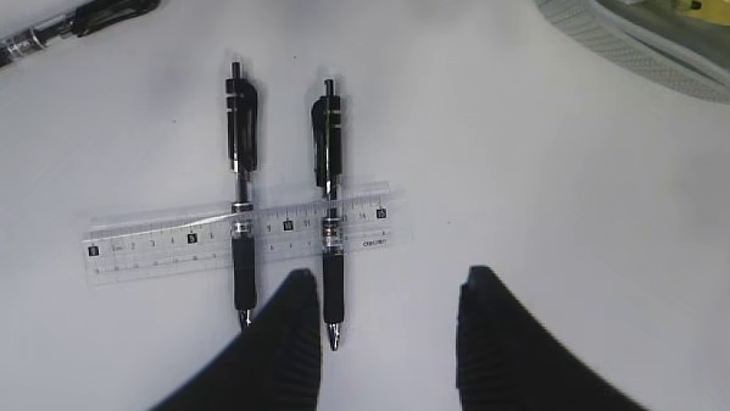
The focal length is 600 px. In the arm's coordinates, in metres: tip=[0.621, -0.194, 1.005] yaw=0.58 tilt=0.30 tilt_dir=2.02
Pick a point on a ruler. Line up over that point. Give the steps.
Ruler: pixel (183, 243)
Going straight down, the gripper lands at: (363, 155)
Gap right in the image ≈ -0.096 m
Gap up in the image ≈ -0.046 m
Image right, in the arm's axes = (cos(yaw), sin(yaw)) = (cos(0.58), sin(0.58)) = (0.836, 0.548)
Image up, in the arm's axes = (-sin(yaw), cos(yaw)) = (-0.548, 0.836)
Move = gap right × image right + gap up × image up = -0.096 × (0.836, 0.548) + (-0.046) × (-0.548, 0.836) = (-0.055, -0.091) m
New position = tip + move = (0.621, -0.194) + (-0.055, -0.091) = (0.566, -0.285) m
Distance to move = √((-0.055)² + (-0.091)²) = 0.106 m
Lined up before moving (within 0.02 m)? 0.106 ≥ 0.02, so no
